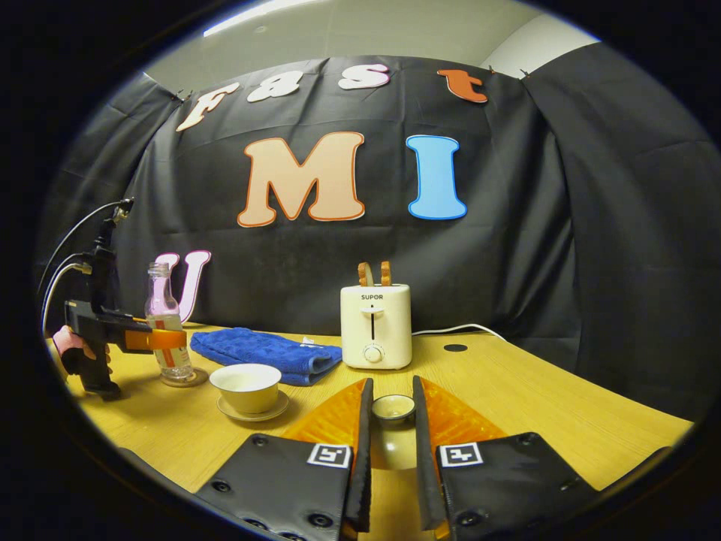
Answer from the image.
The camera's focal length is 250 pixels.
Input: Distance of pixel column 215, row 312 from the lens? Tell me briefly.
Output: The camera is 72.2 cm from pixel column 215, row 312.
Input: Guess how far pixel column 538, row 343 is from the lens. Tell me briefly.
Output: Somewhere near 52.4 cm.
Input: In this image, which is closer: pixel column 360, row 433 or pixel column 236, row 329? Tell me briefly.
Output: pixel column 360, row 433
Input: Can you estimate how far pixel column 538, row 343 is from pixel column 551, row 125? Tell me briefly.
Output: Somewhere around 84.6 cm.
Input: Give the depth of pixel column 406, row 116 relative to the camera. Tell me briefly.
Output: 64.5 cm, roughly.
